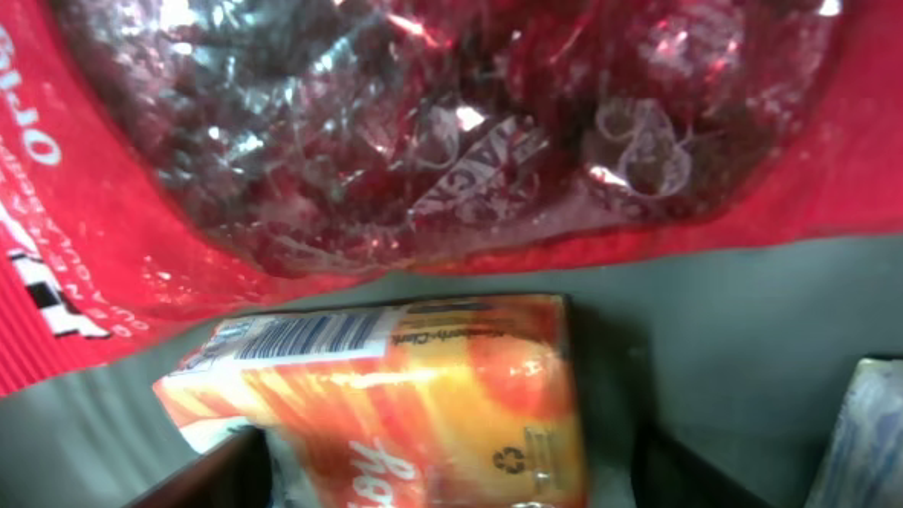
To center on the red bag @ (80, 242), the arm must translate left.
For the fingers to point right at the red bag, the wrist-cam view says move up.
